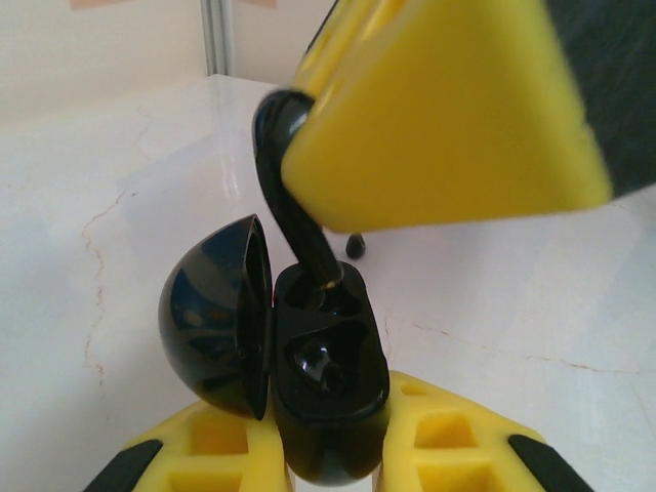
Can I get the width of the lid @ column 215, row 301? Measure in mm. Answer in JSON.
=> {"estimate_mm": 21}
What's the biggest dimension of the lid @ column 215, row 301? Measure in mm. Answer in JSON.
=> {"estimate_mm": 34}
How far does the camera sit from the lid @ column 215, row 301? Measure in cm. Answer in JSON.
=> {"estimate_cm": 6.9}
